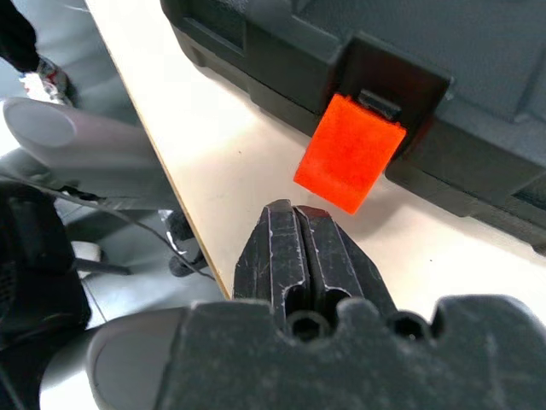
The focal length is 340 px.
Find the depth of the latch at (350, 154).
11.4 centimetres.
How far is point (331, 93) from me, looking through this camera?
12.5 centimetres.
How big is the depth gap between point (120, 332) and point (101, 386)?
3.7 centimetres.
